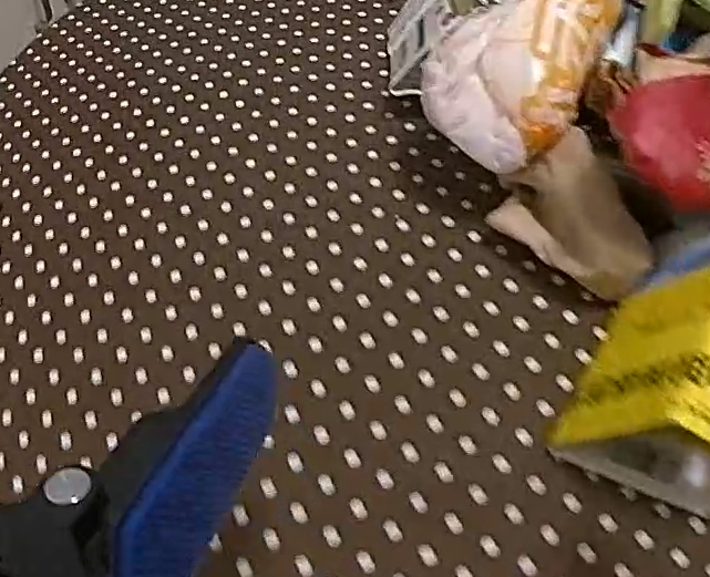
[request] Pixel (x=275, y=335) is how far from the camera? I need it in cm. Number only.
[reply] 23
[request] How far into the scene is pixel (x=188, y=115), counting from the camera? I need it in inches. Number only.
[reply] 12
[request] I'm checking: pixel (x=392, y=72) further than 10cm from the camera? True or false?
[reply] True.
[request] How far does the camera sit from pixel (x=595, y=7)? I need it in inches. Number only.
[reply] 9
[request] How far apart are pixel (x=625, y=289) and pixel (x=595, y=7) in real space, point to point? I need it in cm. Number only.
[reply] 11
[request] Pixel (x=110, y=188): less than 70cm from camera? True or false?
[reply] True.
